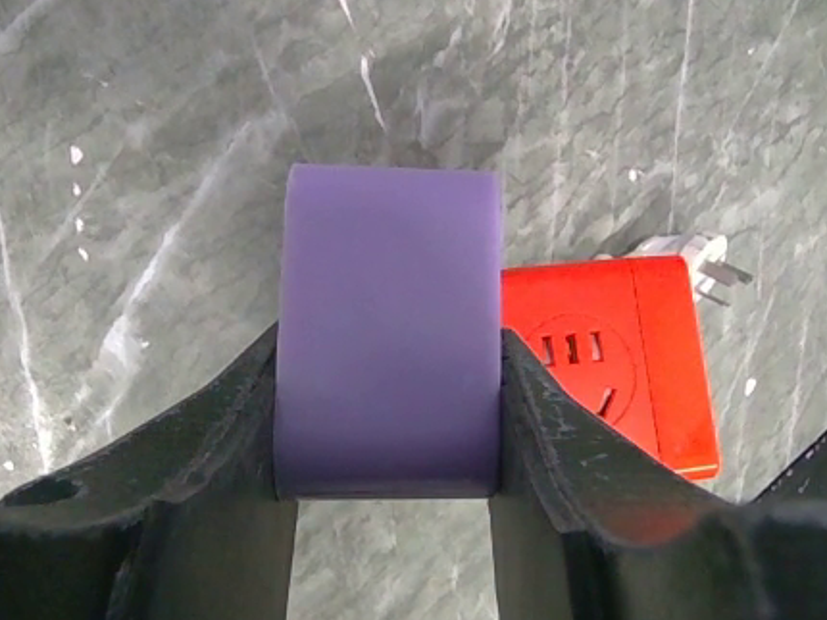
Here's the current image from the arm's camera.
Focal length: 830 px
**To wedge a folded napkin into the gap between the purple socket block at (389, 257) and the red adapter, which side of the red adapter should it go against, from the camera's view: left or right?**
left

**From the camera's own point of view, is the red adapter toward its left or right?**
right

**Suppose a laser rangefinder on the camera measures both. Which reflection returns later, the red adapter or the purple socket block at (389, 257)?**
the red adapter

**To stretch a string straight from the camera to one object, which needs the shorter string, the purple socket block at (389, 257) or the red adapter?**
the purple socket block

